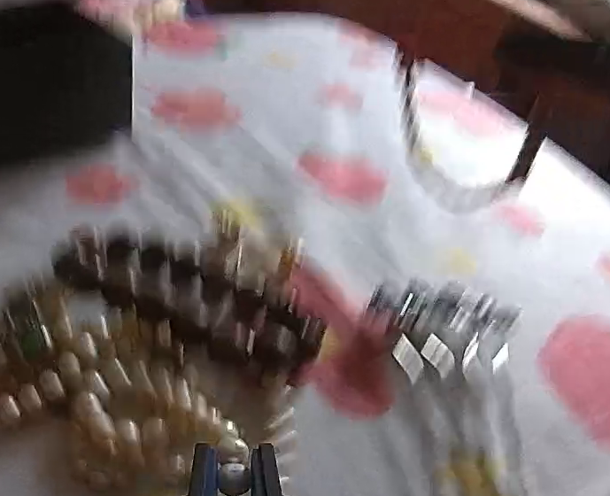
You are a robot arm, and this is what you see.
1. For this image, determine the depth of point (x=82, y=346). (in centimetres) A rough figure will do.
I'd say 16 centimetres.
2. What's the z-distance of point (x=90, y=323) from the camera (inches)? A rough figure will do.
The depth is 6 inches.
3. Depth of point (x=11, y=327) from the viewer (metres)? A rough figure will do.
Around 0.16 metres.
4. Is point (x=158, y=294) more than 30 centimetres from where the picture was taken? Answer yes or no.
no
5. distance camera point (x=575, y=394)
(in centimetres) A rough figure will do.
It's about 20 centimetres away.
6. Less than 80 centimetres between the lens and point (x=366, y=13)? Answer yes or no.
no
